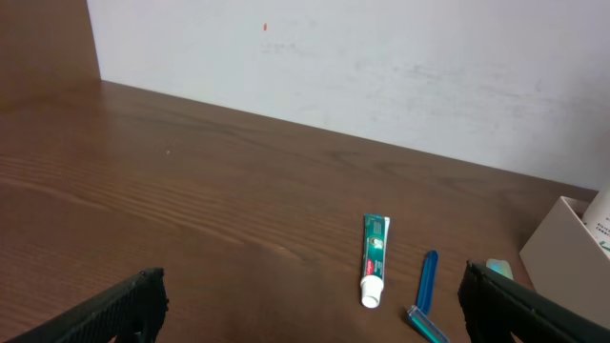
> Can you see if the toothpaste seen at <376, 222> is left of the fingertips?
No.
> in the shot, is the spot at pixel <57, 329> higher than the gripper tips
No.
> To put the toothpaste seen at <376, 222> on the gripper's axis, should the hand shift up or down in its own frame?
down
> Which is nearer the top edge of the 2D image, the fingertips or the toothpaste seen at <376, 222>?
The toothpaste seen at <376, 222>.
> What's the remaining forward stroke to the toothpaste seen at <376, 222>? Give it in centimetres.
23.7
